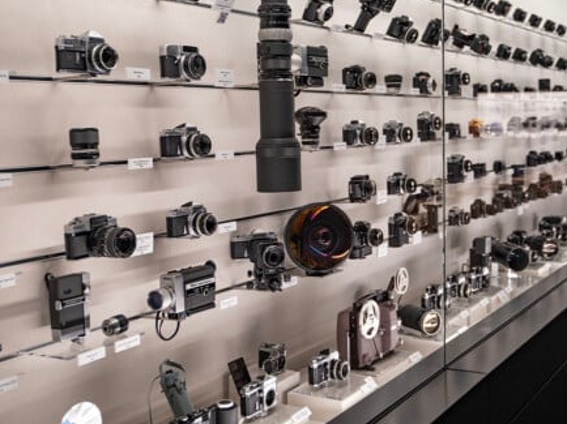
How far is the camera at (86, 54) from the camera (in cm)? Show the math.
Edge pixels: (54, 54), (118, 54)
True span ~ 16.7 cm
Span in pixels = 118 - 54 = 64 px
Focal length ~ 760 px
Depth = focal length * true span / span in pixels = 760 * 16.7 / 64 = 198.3 cm
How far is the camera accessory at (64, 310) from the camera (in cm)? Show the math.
Edge pixels: (67, 273), (67, 339)
True span ~ 17.2 cm
Span in pixels = 339 - 273 = 66 px
Depth = focal length * true span / span in pixels = 760 * 17.2 / 66 = 198.1 cm
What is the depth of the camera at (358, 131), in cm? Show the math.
Edge pixels: (342, 133), (379, 133)
True span ~ 15.3 cm
Span in pixels = 379 - 342 = 37 px
Depth = focal length * true span / span in pixels = 760 * 15.3 / 37 = 314.3 cm
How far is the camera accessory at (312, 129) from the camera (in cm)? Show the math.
Edge pixels: (311, 106), (311, 148)
True span ~ 15.5 cm
Span in pixels = 148 - 106 = 42 px
Depth = focal length * true span / span in pixels = 760 * 15.5 / 42 = 280.5 cm
